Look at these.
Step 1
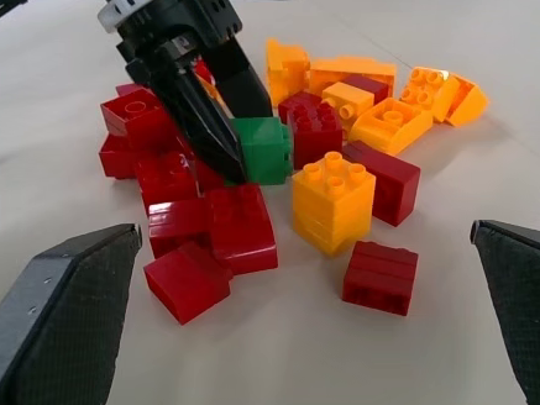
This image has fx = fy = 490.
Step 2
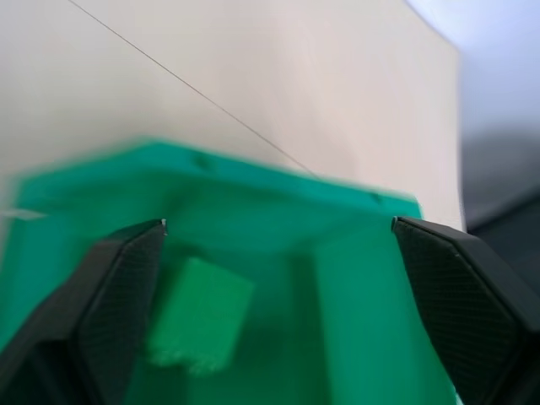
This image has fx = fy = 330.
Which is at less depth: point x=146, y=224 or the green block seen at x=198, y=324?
point x=146, y=224
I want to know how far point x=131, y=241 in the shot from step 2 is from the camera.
around 0.076 metres
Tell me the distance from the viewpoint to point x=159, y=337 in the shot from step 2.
around 0.146 metres
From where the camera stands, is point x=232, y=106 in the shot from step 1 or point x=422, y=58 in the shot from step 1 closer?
point x=232, y=106 in the shot from step 1
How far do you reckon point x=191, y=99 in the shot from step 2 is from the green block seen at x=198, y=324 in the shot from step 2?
around 0.152 metres
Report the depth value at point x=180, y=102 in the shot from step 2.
around 0.228 metres
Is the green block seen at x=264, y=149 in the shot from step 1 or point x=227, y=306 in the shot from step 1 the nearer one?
point x=227, y=306 in the shot from step 1
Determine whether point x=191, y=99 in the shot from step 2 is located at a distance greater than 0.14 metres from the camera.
yep
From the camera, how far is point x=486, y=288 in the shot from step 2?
around 0.062 metres
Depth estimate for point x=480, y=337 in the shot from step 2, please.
around 0.063 metres
